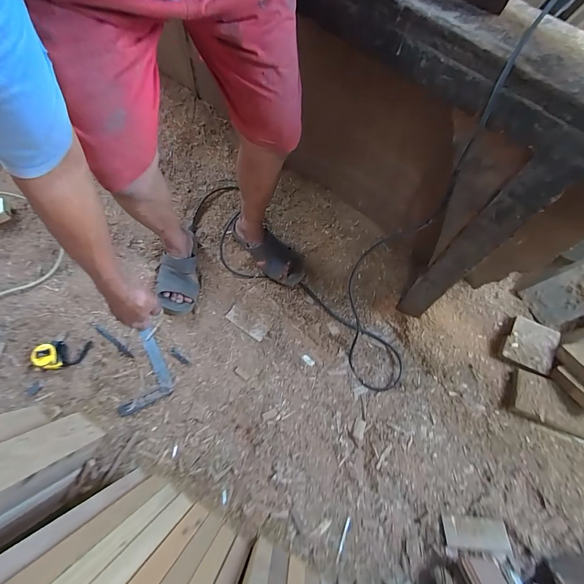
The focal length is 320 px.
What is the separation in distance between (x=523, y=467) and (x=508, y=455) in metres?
0.03

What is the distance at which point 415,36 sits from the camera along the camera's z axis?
0.49 m

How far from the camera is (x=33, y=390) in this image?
2.415 ft

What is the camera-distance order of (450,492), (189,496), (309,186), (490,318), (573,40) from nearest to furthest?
(573,40)
(189,496)
(450,492)
(490,318)
(309,186)

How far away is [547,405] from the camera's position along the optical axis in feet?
2.70

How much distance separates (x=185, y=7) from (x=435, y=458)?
3.293 ft

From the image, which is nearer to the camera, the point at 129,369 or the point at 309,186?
the point at 129,369

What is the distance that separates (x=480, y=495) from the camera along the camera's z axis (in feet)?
2.47

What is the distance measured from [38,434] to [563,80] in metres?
1.04

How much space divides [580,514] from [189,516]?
2.826ft

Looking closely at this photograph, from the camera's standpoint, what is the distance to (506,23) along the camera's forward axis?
19.37 inches

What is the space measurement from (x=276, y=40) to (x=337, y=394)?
76.4 centimetres

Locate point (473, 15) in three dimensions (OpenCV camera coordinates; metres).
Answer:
(0.267, -0.409, 0.486)

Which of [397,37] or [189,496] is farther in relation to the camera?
[189,496]

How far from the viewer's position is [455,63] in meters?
0.49

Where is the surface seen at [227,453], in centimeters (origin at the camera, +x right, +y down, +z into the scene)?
(-15.4, 38.3, 74.1)

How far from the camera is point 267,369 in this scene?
837mm

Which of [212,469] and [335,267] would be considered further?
[335,267]

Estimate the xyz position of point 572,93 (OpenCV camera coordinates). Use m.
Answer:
(0.365, -0.259, 0.433)

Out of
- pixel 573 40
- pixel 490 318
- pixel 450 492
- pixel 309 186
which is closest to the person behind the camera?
pixel 573 40

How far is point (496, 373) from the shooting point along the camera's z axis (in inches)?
34.66

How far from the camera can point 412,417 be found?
0.83 meters

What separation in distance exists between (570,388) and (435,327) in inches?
13.23
